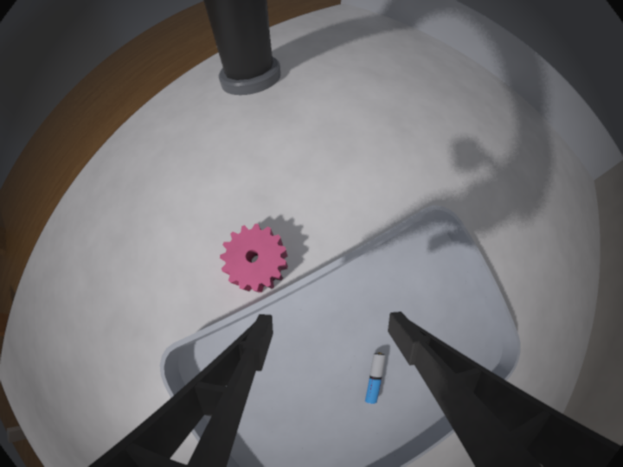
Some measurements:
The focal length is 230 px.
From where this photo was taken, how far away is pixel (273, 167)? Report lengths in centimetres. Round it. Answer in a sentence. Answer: Its depth is about 23 centimeters.
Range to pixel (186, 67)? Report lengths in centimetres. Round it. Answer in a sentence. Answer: Pixel (186, 67) sits about 153 centimeters away.
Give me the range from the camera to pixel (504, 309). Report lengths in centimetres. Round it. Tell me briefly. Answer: Roughly 16 centimeters.
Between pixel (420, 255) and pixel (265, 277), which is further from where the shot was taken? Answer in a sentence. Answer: The farther one is pixel (420, 255).
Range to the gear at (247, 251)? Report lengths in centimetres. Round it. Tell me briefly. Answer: Roughly 18 centimeters.
